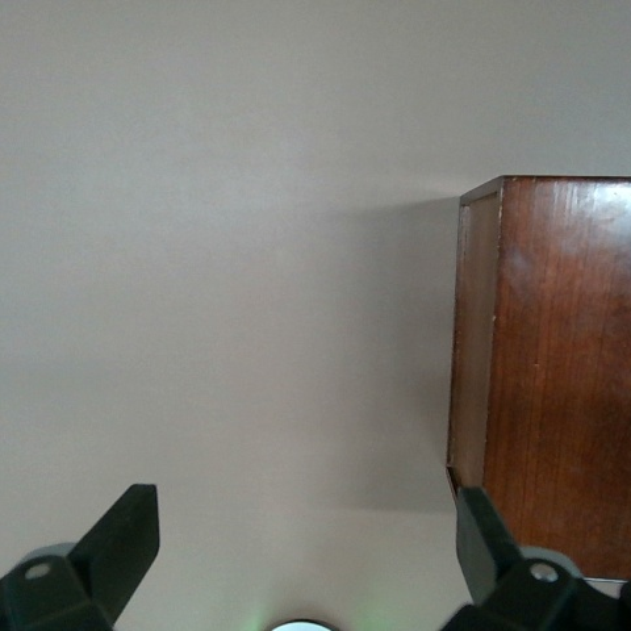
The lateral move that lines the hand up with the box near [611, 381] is 234 mm to the right.
